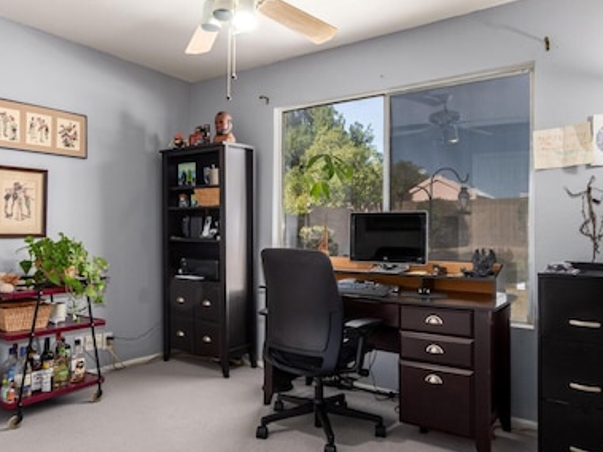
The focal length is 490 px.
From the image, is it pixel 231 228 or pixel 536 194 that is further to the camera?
pixel 231 228

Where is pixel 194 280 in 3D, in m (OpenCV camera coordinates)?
(-0.94, 0.48, 4.22)

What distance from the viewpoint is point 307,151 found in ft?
14.0

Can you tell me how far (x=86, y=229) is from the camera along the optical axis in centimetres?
387

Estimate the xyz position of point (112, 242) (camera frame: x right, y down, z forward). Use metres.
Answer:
(-1.61, 0.14, 4.07)

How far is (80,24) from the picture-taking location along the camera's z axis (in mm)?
3451

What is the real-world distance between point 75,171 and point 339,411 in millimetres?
2687

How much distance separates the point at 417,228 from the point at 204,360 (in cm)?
236

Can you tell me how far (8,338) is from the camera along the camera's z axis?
9.36 ft

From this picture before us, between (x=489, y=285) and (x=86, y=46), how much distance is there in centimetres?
348

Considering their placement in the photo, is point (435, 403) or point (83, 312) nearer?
point (435, 403)

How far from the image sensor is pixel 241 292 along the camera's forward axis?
13.9ft

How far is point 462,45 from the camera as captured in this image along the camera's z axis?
344cm

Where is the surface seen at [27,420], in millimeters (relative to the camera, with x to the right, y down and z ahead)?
(-1694, 1206, 2903)

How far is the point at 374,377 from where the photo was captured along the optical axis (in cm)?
374

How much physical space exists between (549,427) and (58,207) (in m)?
3.49

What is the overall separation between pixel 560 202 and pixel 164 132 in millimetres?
3303

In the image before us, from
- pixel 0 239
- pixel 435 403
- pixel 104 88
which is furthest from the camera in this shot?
pixel 104 88

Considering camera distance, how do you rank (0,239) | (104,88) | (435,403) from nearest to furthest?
(435,403), (0,239), (104,88)

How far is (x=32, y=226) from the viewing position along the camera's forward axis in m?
3.47

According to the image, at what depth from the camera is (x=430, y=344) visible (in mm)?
2744

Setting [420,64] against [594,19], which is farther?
[420,64]

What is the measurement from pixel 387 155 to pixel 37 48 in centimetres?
273
